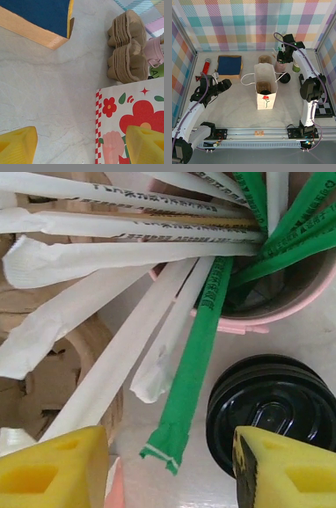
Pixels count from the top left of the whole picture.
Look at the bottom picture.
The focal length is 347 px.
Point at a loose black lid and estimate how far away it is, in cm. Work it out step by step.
Pixel: (274, 409)
Edge pixels: (206, 424), (334, 396)
Size in the image = √((334 − 206)² + (424 − 396)²) = 131 px
Actual size ≈ 8.4 cm
Depth = focal length × actual size / size in the image = 347 × 8.4 / 131 = 22.3 cm
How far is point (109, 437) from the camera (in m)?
0.22
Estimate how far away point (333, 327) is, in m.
0.26
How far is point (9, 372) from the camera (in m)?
0.09
